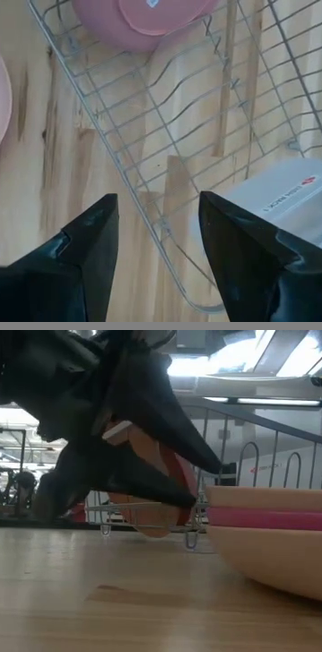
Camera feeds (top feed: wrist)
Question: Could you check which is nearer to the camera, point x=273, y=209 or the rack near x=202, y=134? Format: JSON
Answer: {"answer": "point x=273, y=209"}

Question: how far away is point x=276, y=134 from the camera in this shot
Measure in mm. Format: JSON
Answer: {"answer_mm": 467}

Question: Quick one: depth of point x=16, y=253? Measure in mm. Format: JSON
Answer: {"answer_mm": 352}

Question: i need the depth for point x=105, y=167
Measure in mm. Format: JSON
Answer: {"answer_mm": 384}

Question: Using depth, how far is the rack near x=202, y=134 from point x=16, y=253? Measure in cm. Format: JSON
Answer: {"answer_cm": 29.9}

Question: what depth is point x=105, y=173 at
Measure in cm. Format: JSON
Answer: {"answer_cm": 38.4}

